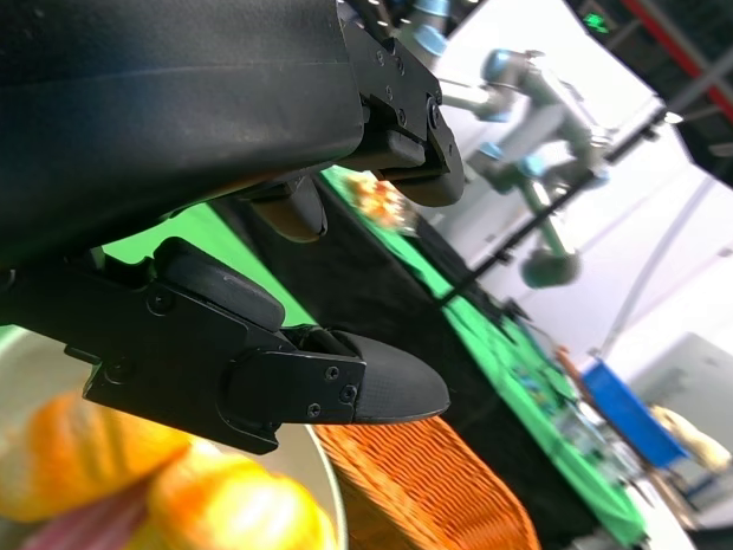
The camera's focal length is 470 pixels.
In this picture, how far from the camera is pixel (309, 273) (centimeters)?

97.2

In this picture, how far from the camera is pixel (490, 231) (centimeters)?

188.3

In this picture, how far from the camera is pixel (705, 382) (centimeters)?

126.6

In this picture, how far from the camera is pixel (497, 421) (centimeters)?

95.8

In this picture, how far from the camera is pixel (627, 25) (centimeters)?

330.6

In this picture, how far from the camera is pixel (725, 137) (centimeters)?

333.4

